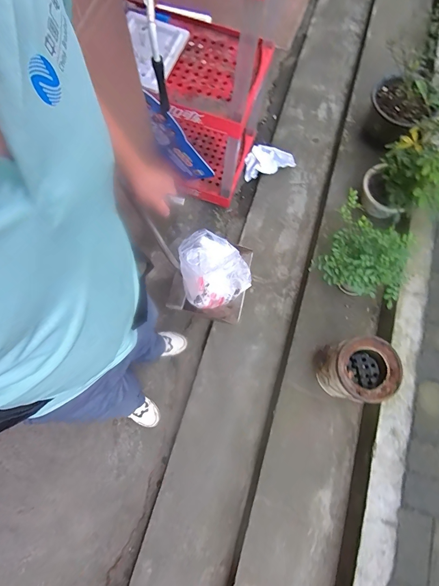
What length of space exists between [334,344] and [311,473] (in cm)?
43.5

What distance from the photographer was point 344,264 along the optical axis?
1028mm

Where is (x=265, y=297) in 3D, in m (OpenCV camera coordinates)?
(0.194, 0.019, 1.364)

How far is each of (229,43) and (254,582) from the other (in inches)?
68.21

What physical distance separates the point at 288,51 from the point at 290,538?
2194 mm

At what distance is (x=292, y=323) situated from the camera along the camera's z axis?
1323mm

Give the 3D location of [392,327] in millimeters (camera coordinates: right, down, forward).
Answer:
(586, 115, 1089)

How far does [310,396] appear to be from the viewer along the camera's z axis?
113.8cm

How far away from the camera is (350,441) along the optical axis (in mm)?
1077

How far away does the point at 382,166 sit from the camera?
1.210 metres

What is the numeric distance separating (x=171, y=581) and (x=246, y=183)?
1.579 meters

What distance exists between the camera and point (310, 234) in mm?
1445

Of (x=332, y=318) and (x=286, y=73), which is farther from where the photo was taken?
(x=286, y=73)

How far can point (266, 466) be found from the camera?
1.091 metres

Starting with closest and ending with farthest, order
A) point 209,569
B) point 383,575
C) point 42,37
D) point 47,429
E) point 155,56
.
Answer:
1. point 42,37
2. point 155,56
3. point 383,575
4. point 209,569
5. point 47,429

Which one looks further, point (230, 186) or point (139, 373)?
point (230, 186)

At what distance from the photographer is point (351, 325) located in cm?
119.8

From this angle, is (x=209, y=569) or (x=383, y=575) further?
(x=209, y=569)

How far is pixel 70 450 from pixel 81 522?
9.55 inches

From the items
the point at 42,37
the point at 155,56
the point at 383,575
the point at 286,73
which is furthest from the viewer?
the point at 286,73

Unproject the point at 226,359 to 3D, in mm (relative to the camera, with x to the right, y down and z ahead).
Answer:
(30, 267, 1300)

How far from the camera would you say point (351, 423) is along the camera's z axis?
1.082 m

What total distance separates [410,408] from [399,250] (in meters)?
0.480
